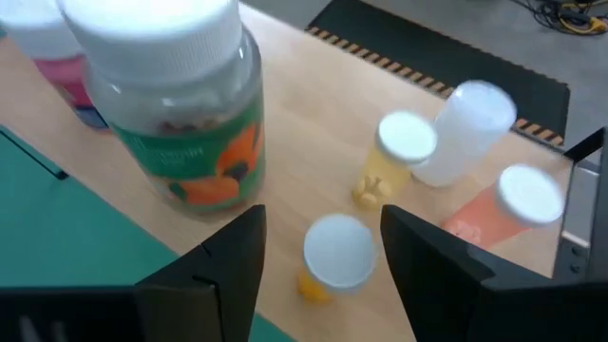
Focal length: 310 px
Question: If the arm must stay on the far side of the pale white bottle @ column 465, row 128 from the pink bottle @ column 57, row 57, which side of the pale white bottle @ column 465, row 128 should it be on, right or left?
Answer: right

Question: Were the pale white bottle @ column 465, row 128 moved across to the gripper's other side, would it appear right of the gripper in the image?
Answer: no

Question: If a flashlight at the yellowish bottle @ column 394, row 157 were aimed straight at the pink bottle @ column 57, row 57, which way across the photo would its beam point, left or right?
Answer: left

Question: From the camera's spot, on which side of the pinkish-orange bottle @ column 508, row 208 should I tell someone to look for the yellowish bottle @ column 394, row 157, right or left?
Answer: left

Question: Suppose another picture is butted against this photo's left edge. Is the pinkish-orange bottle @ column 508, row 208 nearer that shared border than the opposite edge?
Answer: no

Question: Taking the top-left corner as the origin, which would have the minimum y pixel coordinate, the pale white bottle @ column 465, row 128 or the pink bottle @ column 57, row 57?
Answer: the pink bottle

